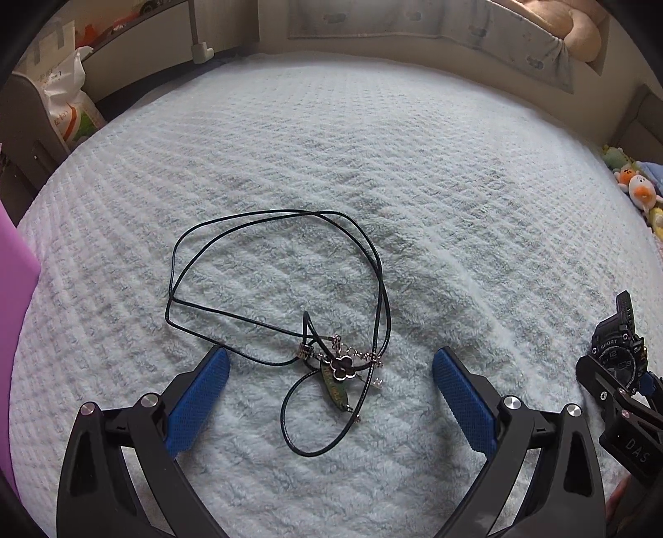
- Is the dark clover charm near (x=342, y=366) located more distant from the camera compared to the pale blue blanket near (x=373, y=166)? Answer yes or no.
- no
- Looking at this photo, is the green pendant near (x=337, y=387) or the spot at pixel (x=423, y=135) farther from where the picture was taken?
- the spot at pixel (x=423, y=135)
- Tell me the distance from the viewpoint to the spot at pixel (x=336, y=235). No need to be exact.
- ~5in
- Compute the norm of the vector from the green pendant near (x=337, y=387) to the pale blue blanket near (x=373, y=166). No need to be exact.
- ~6in
- I want to know how far the spot at pixel (x=342, y=250) is from the camera. No need to be exact.
- ~5in
- Judging from the image, how far is the dark clover charm near (x=342, y=366) from the spot at pixel (x=336, y=235)? No need to be exact.
- ~3in
